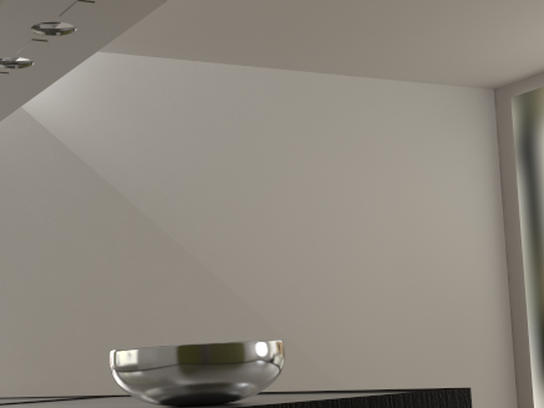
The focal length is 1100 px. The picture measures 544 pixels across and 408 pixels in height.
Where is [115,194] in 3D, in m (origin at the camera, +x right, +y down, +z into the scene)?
(-0.76, -0.04, 5.34)

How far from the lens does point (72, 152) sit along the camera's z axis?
5262 mm

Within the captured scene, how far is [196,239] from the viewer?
5535 millimetres

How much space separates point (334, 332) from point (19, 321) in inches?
68.5

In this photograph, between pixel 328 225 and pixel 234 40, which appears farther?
pixel 328 225

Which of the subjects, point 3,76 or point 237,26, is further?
point 237,26

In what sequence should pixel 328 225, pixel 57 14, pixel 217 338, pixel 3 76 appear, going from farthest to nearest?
pixel 328 225, pixel 217 338, pixel 3 76, pixel 57 14

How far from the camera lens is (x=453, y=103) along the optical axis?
21.5 feet

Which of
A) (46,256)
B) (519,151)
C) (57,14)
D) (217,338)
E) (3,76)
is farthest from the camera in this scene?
(519,151)

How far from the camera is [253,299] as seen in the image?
18.5 feet

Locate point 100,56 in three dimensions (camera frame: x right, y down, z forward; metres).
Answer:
(-0.83, -0.71, 5.42)

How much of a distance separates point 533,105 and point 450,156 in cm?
55

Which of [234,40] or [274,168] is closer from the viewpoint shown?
[234,40]

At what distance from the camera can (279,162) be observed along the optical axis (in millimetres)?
5867

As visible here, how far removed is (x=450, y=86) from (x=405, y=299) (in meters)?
1.31

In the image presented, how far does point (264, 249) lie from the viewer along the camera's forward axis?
5733 mm

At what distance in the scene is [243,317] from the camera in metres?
5.61

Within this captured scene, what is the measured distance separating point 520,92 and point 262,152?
1715mm

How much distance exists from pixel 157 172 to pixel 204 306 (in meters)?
0.71

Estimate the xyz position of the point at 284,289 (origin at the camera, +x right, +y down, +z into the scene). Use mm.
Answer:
(65, 446, 5759)

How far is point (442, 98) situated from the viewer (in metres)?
6.53

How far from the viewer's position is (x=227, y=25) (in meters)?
5.16

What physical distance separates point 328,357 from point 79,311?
1422 millimetres
